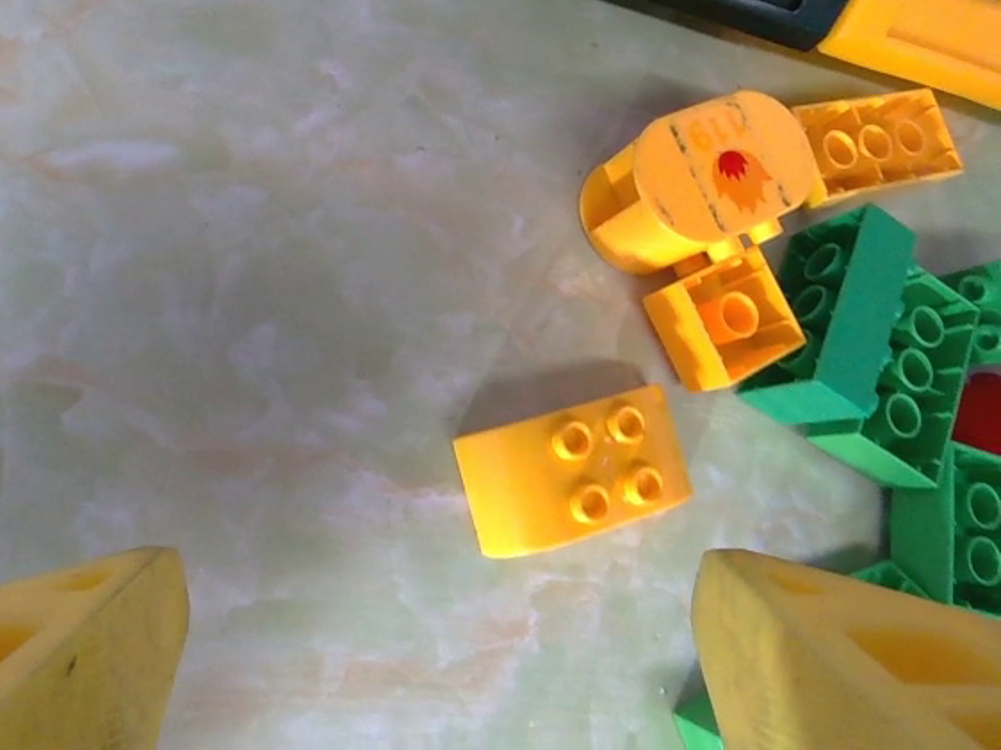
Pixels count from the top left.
If you pan a magnifier downward starting at the photo's top edge, which of the orange-yellow lego seen at x=574, y=469 or the orange cylinder seen at x=699, y=180 does it pass over first? Format: JSON Answer: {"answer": "the orange cylinder"}
To centre the orange cylinder seen at x=699, y=180 in the next shot, should the wrist yaw right or left? Format: JSON Answer: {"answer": "right"}
